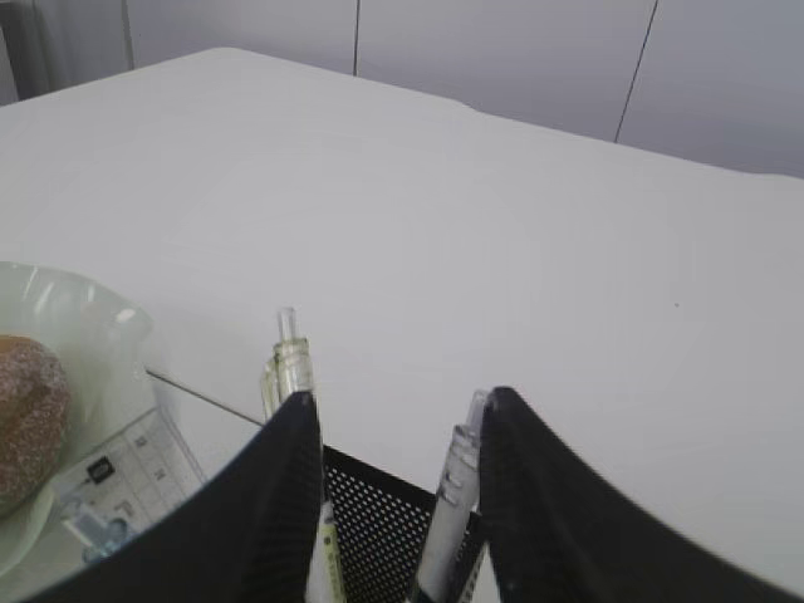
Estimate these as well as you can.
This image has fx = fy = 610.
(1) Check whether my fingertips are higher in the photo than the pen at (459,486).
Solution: yes
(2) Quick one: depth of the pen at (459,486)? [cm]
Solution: ~15.9 cm
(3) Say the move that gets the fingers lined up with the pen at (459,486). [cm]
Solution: right: 1.6 cm, down: 4.1 cm
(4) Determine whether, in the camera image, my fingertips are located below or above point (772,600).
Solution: above
